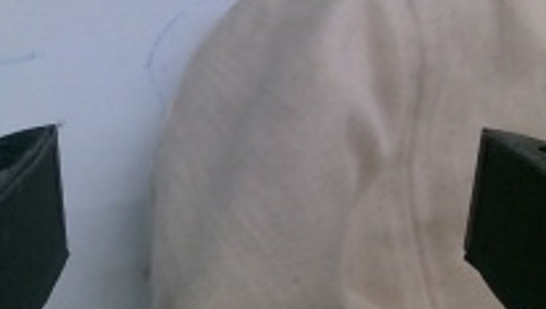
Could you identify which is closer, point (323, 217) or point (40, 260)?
point (40, 260)

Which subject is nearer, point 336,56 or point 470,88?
point 336,56

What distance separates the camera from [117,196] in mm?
168

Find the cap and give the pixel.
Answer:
[389, 175]

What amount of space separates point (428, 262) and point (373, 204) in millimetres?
20

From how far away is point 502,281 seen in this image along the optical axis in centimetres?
9.8

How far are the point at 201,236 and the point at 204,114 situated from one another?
1.52 inches

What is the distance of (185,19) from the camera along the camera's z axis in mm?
200

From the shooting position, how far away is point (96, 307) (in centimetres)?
15.3

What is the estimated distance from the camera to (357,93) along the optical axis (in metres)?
0.123

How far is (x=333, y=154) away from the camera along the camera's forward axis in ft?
0.376

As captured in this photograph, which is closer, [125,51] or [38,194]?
[38,194]

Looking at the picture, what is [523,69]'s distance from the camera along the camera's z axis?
0.145m

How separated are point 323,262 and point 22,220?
0.053m

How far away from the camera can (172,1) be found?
0.203m

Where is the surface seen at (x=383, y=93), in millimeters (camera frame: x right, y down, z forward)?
(24, -14, 130)

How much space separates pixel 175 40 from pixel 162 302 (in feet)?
0.357

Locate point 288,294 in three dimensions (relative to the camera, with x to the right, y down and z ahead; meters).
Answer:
(0.002, 0.024, 0.101)
